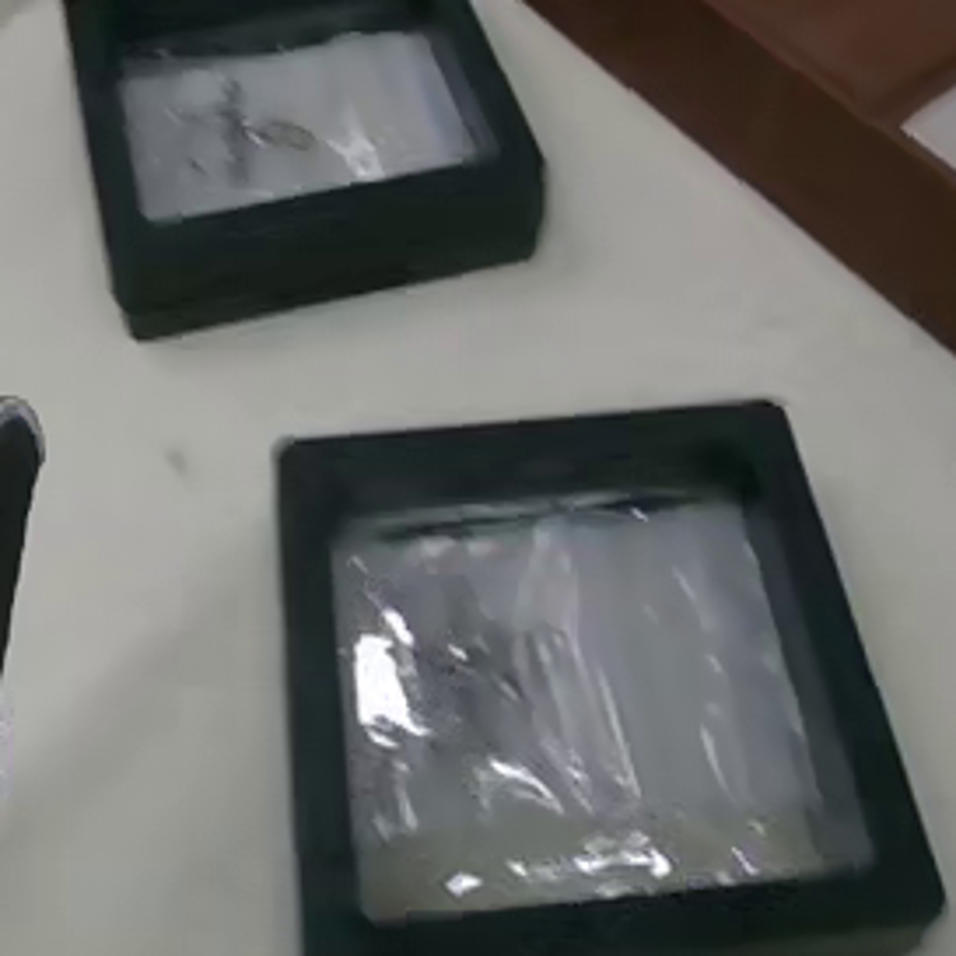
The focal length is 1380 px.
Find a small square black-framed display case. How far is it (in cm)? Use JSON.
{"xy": [309, 138], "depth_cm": 22.3}
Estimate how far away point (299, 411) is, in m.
0.197
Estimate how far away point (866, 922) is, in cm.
13.8
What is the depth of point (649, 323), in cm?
20.6
